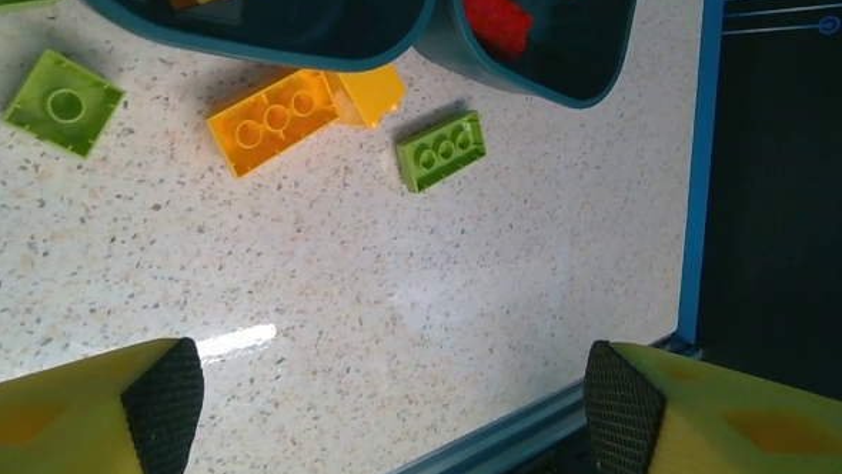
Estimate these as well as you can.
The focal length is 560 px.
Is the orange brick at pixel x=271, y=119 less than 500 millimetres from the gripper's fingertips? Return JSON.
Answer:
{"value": true}
